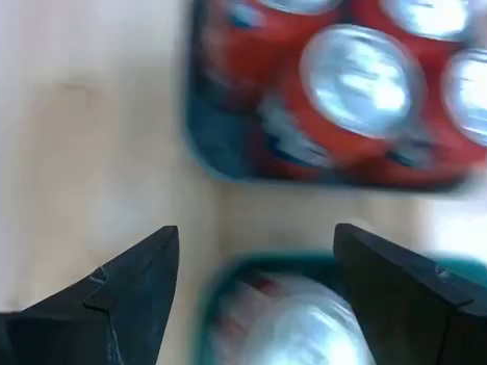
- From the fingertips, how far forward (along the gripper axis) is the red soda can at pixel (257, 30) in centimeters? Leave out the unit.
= 7.5
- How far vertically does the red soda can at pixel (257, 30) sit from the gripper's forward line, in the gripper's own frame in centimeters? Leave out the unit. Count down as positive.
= -6.8
